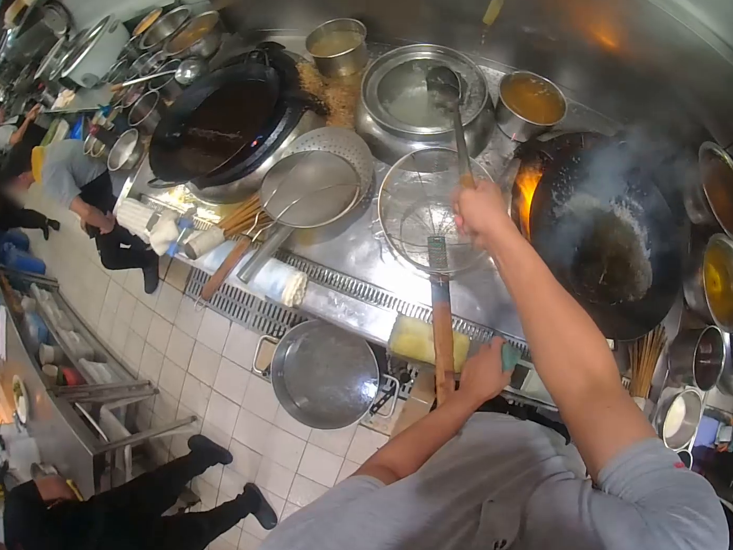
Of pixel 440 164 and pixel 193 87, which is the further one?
pixel 193 87

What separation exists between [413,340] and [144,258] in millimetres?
1778

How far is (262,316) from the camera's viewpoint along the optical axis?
1575 millimetres

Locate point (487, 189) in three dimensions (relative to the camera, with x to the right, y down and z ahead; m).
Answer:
(0.171, -0.124, 0.431)

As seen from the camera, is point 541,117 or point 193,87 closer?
point 541,117

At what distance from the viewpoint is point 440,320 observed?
655 mm

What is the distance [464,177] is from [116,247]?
1.70 metres

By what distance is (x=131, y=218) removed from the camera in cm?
88.8

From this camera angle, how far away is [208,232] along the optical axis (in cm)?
71.4

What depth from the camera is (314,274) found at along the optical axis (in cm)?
81.7

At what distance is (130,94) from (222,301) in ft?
3.77

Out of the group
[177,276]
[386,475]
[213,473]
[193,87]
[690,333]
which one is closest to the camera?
[386,475]

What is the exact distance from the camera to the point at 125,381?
155.7cm

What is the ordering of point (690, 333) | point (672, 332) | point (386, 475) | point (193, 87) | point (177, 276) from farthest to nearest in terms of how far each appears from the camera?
point (177, 276) > point (193, 87) > point (672, 332) > point (690, 333) > point (386, 475)

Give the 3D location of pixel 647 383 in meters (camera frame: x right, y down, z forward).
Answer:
(0.678, 0.266, 0.533)

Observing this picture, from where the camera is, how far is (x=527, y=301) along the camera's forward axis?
0.38 metres

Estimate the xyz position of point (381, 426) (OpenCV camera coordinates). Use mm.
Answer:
(58, 709, 1401)

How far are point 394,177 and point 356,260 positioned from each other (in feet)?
0.77

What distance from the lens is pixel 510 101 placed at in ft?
2.25

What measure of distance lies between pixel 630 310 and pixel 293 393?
0.96 m

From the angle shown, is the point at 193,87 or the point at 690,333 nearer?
the point at 690,333

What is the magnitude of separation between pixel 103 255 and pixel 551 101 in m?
1.99

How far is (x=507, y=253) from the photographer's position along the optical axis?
39.7cm
